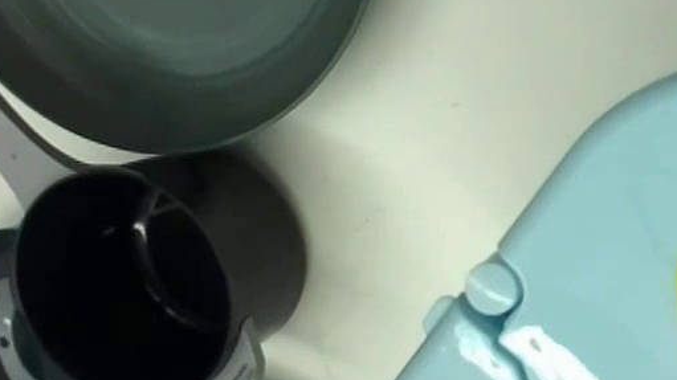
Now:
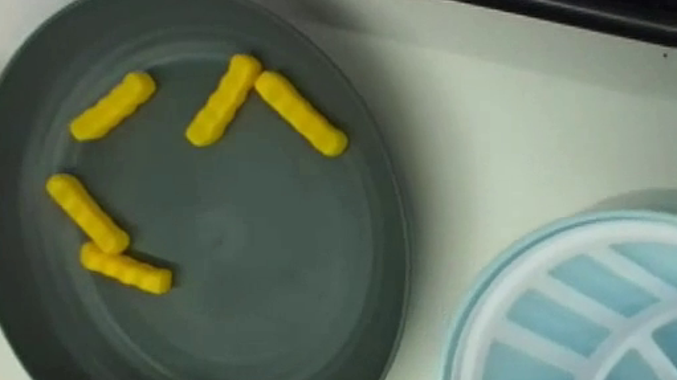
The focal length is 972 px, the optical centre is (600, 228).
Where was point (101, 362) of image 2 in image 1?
[21, 8]
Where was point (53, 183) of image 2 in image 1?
out of view
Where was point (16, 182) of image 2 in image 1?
out of view
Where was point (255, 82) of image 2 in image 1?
out of view
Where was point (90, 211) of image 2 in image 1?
out of view
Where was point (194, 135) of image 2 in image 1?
out of view
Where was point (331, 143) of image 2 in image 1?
out of view
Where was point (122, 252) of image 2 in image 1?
out of view
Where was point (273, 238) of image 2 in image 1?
out of view
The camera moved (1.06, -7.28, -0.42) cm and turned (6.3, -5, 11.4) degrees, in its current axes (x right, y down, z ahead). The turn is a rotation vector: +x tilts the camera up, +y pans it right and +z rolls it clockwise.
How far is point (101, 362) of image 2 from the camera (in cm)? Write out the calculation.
Match in image 1: (21, 8)
Lens distortion: small
Corrected for the turn = (21, 8) rotated by (-6.3, 5, -11.4) degrees = (117, 228)
Parallax in y = 228 − 362 = -134 px
Pixels from centre = 228 − 228 = 0 px
Depth = (focal length × move down − pixels from centre × move ahead) / parallax = (972 × (-7.28) − 0 × (-0.42)) / (-134) = (-7076.16 − 0) / (-134) = -7076.16 / (-134) = 52.8 cm
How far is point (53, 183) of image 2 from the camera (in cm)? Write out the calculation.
Match in image 1: out of view, so can't triangulate
Estimated depth ≈ 51.6 cm
